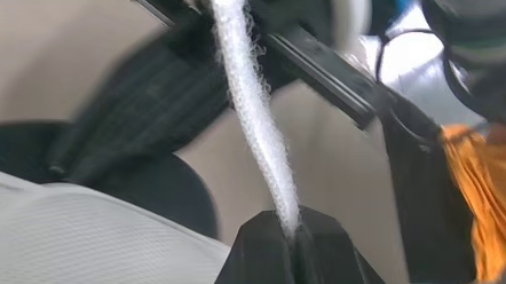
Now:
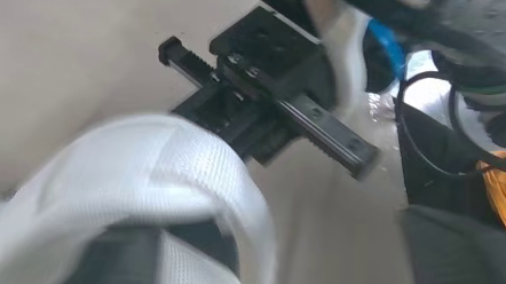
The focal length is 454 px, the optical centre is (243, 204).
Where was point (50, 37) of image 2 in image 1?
out of view
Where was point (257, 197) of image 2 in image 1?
[261, 139]
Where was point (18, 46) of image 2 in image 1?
out of view
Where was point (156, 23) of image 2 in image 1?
out of view
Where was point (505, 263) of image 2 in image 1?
on the gripper
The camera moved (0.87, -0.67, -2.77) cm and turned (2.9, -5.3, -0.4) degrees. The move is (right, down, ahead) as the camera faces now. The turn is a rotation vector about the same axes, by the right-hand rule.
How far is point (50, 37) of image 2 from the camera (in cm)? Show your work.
In image 1: out of view, so can't triangulate
Depth by eye ≈ 21.8 cm
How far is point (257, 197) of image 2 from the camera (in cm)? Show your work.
In image 1: (261, 139)
Lens distortion: small
With the camera's turn undone = (261, 139) rotated by (-2.9, 5.3, 0.4) degrees = (303, 162)
Parallax in x = 303 − 257 = 46 px
Pixels from centre = 303 − 243 = 60 px
Depth = (focal length × move right − pixels from centre × move ahead) / parallax = (454 × 0.87 − 60 × (-2.77)) / 46 = (394.98 − (-166.2)) / 46 = 561.18 / 46 = 12.2 cm
